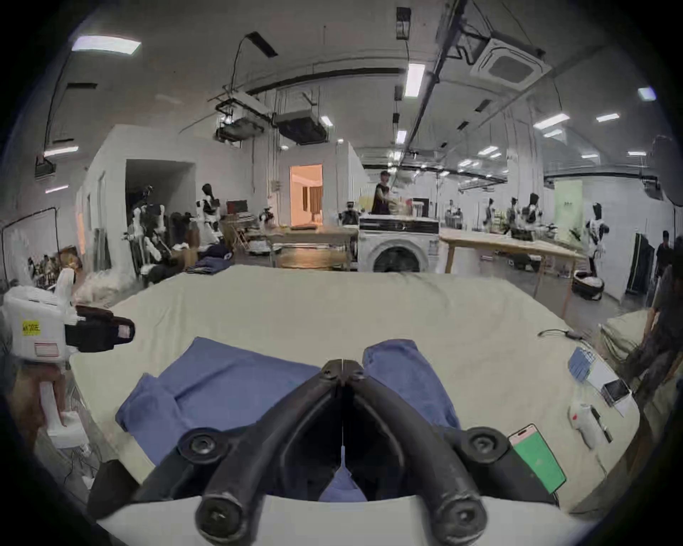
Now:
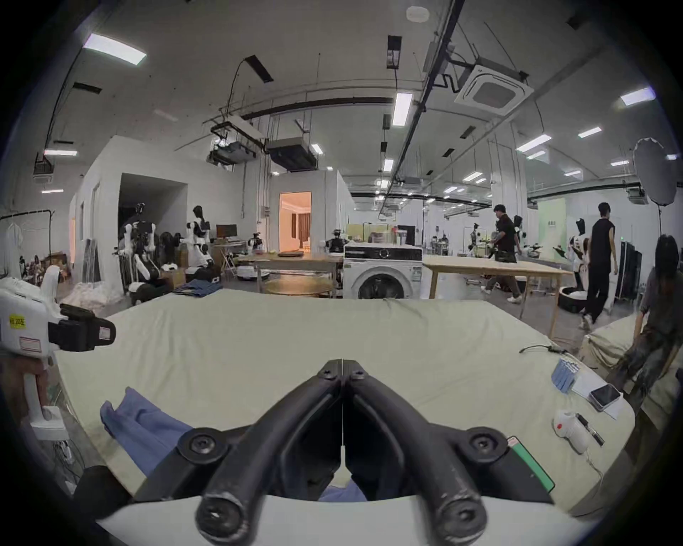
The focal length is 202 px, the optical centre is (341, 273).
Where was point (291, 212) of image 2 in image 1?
[302, 186]
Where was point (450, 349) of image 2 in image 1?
[470, 327]
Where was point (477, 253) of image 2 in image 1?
[492, 228]
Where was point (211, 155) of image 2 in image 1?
[217, 133]
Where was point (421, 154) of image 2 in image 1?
[434, 126]
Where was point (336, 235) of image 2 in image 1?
[349, 207]
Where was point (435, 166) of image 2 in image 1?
[450, 139]
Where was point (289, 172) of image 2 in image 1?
[298, 145]
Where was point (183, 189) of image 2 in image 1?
[190, 168]
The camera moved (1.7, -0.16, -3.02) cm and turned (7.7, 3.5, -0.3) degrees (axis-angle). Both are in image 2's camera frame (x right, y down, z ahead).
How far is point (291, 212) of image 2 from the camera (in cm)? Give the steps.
Same point in image 1: (302, 186)
Lens distortion: small
Without the rotation = (302, 186) rotated by (-7.7, -3.5, 0.3) degrees = (292, 215)
Disparity in y = 215 - 212 = 3 px, too small to triangulate
Depth by eye ~ 673.5 cm
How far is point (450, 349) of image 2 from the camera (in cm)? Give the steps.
Same point in image 1: (470, 327)
Lens distortion: too large to triangulate
Depth by eye ~ 55.6 cm
